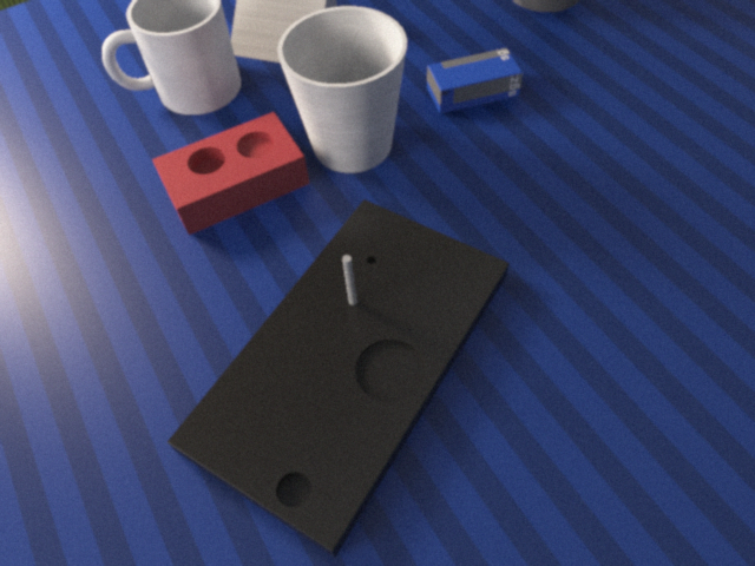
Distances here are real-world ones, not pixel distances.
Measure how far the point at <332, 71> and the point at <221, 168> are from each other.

roughly 119 millimeters

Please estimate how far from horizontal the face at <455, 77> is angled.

roughly 0°

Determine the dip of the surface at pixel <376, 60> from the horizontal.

roughly 82°

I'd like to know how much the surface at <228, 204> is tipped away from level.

roughly 90°

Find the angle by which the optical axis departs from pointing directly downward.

roughly 34°

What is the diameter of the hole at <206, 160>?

roughly 29 millimeters

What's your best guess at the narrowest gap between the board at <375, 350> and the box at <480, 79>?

roughly 123 millimeters

